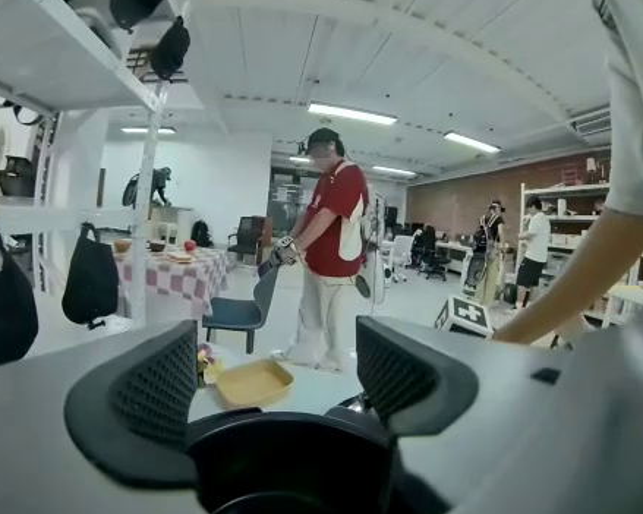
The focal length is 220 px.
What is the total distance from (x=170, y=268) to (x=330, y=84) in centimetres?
293.7

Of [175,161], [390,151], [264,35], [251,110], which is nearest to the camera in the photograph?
[264,35]

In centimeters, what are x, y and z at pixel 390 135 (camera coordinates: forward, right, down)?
(402.8, 147.0, -236.3)

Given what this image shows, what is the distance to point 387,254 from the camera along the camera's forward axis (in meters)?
4.409

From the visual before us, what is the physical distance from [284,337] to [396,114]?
366.3cm

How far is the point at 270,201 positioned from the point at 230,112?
6.286ft

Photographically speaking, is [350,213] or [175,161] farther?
[175,161]

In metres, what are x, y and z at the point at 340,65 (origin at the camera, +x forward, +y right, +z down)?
(2.023, 0.328, -2.201)

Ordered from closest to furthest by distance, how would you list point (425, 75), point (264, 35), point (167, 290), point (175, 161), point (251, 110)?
point (167, 290), point (264, 35), point (425, 75), point (251, 110), point (175, 161)

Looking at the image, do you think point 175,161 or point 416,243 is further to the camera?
point 416,243

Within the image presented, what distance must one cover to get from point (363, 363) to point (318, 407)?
49.4cm

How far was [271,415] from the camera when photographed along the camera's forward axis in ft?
0.713

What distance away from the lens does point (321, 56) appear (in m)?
1.858

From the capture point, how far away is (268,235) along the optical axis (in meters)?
4.130

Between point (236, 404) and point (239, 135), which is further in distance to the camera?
point (239, 135)

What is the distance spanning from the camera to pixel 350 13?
1.127 meters

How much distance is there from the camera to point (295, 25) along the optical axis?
1.384 m

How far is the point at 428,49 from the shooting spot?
1626 millimetres

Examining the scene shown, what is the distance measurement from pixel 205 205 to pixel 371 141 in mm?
3779

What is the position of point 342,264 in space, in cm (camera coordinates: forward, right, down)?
(129.4, 11.8, 4.3)

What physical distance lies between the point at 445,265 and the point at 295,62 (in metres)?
4.928

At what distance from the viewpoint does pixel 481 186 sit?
14.751ft

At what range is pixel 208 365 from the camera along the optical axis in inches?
15.80
